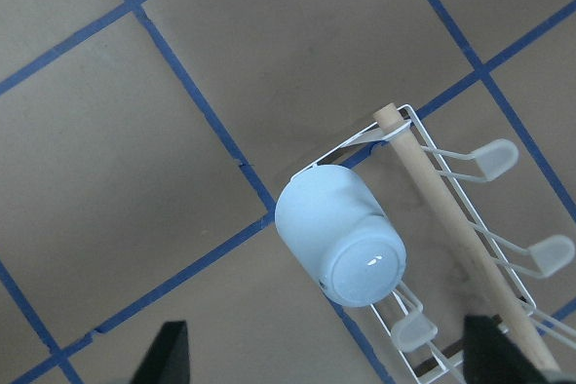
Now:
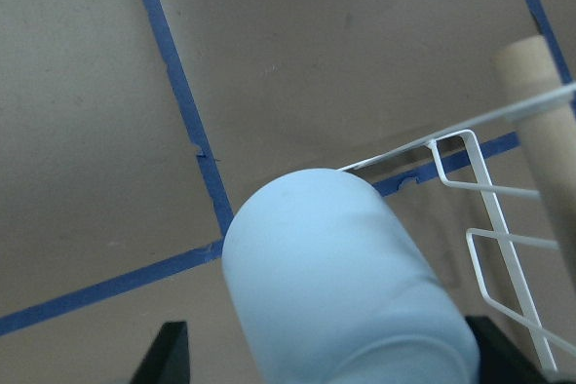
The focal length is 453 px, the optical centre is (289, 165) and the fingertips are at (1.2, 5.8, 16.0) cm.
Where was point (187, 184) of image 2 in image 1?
[238, 185]
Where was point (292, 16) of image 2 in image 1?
[274, 58]
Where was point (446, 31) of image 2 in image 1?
[379, 40]
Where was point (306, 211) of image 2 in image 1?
[313, 196]
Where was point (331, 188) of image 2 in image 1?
[324, 178]
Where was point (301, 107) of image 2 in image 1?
[295, 117]
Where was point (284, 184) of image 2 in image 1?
[298, 183]
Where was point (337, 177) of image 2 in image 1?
[326, 170]
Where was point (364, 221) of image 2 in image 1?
[343, 192]
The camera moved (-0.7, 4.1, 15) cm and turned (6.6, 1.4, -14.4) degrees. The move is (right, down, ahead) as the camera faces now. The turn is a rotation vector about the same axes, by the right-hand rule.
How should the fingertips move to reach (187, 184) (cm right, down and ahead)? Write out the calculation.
Match in image 1: (238, 185)
Lens distortion: small
With the camera's turn undone = (238, 185) rotated by (-6.6, -1.4, 14.4) degrees = (216, 222)
Disparity in y = 222 - 184 = 38 px
Pixels from centre = 222 - 165 = 57 px
Depth = (focal length * move down - pixels from centre * move ahead) / disparity = (453 * 4.1 - 57 * 15) / 38 = (1857.3 - 855) / 38 = 1002.3 / 38 = 26.4 cm
Right of the camera = (x - centre x) * depth / focal length = (187 - 289) * 26.4 / 453 = -5.9 cm
Down from the camera = (y - centre y) * depth / focal length = (184 - 165) * 26.4 / 453 = 1.1 cm
From the fingertips = (right, down, depth) - fingertips = (-5.9, 1.1, 26.4) - (1.2, 5.8, 16.0) = (-7.1, -4.7, 10.4) cm
Between the fingers? no
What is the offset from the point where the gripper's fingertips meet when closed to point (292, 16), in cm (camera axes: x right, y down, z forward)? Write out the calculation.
Match in image 1: (274, 58)
Lens distortion: small
With the camera's turn undone = (274, 58) rotated by (-6.6, -1.4, 14.4) degrees = (284, 110)
Disparity in y = 110 - 16 = 94 px
Pixels from centre = 110 - 165 = -55 px
Depth = (focal length * move down - pixels from centre * move ahead) / disparity = (453 * 4.1 - (-55) * 15) / 94 = (1857.3 - (-825)) / 94 = 2682.3 / 94 = 28.5 cm
Right of the camera = (x - centre x) * depth / focal length = (292 - 289) * 28.5 / 453 = 0.2 cm
Down from the camera = (y - centre y) * depth / focal length = (16 - 165) * 28.5 / 453 = -9.4 cm
From the fingertips = (right, down, depth) - fingertips = (0.2, -9.4, 28.5) - (1.2, 5.8, 16.0) = (-1.0, -15.2, 12.5) cm
Between the fingers? no
